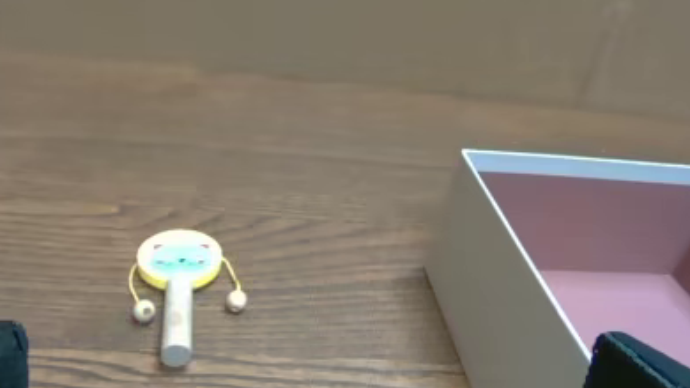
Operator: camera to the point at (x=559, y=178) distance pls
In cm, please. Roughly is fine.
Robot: 36
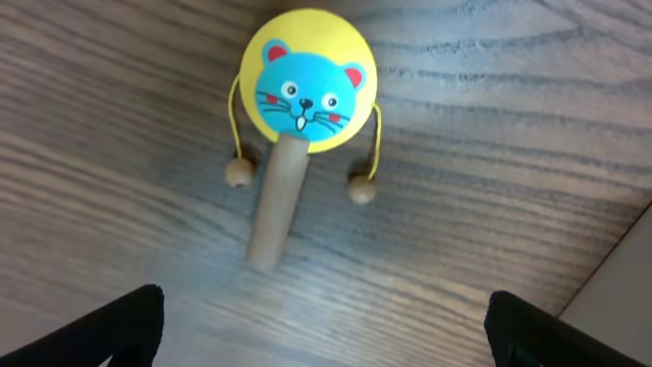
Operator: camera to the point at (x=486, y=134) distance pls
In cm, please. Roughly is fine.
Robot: 14
